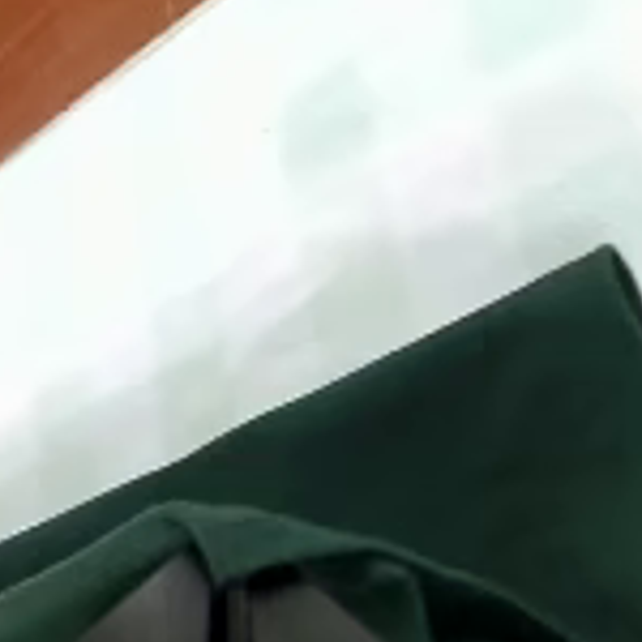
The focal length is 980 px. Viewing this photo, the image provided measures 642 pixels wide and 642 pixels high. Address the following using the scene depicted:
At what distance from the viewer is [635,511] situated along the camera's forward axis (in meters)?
0.264

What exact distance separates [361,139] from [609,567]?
163mm

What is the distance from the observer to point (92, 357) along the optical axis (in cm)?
41.4

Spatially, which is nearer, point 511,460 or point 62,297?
point 511,460

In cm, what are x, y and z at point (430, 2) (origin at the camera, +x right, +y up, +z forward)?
(3.6, 10.6, 33.9)

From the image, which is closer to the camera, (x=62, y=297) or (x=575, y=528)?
(x=575, y=528)

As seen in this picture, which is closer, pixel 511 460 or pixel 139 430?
pixel 511 460

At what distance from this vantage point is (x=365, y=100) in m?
0.347

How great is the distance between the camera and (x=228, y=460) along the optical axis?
34.4cm

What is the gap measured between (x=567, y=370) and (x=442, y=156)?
0.084 meters

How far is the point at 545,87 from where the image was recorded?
30.7 centimetres

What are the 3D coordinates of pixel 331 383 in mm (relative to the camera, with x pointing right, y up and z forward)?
(3, -21, 328)

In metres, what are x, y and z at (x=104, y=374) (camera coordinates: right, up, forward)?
(-0.091, -0.022, 0.408)

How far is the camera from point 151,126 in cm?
41.4

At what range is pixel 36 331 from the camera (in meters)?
0.439

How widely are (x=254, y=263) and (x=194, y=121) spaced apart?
0.072m

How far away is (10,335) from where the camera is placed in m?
0.451

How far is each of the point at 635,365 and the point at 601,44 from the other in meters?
0.096

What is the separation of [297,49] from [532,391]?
16.4cm

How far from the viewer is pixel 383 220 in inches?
13.11

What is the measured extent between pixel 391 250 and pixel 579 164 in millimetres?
65
